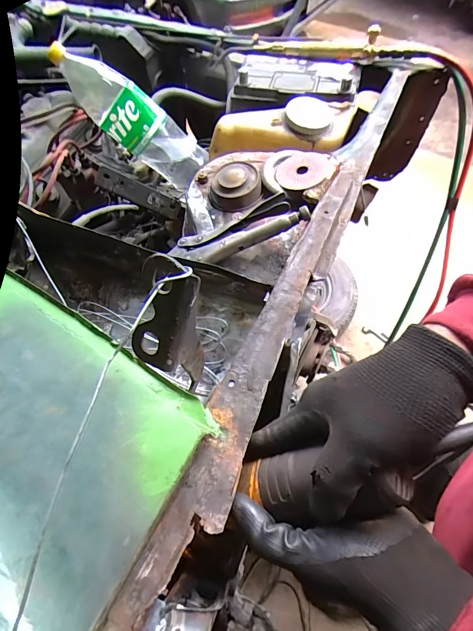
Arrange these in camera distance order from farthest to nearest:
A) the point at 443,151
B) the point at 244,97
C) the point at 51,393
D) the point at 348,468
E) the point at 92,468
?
the point at 443,151
the point at 244,97
the point at 51,393
the point at 92,468
the point at 348,468

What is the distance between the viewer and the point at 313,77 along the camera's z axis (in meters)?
0.687

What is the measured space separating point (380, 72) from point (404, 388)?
28.89 inches

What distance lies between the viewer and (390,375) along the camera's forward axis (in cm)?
23.2

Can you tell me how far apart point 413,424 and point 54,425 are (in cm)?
24.5

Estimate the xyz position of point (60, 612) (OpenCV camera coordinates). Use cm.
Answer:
(-10.4, 17.5, 21.5)

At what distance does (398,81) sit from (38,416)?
0.729 metres

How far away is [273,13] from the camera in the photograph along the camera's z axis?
181.9 cm

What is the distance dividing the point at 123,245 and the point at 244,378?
0.719ft

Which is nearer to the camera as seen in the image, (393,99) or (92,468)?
(92,468)

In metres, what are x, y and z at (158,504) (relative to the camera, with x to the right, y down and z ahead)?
(-0.053, 0.128, 0.248)

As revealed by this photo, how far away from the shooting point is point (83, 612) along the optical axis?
217 mm

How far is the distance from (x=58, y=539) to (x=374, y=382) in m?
0.226

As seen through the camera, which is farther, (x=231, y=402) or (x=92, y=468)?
(x=231, y=402)

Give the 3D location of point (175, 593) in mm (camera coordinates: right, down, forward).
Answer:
(-53, 239, 314)

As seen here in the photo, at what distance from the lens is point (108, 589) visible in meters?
0.224

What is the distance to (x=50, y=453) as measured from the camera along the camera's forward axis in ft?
0.850

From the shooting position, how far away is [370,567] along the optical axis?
230 millimetres

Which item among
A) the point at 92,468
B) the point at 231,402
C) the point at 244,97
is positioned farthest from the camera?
the point at 244,97

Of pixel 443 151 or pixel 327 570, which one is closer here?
pixel 327 570

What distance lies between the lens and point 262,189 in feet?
1.588

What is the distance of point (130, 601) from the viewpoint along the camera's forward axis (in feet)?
0.785

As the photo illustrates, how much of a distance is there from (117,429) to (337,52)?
2.454ft
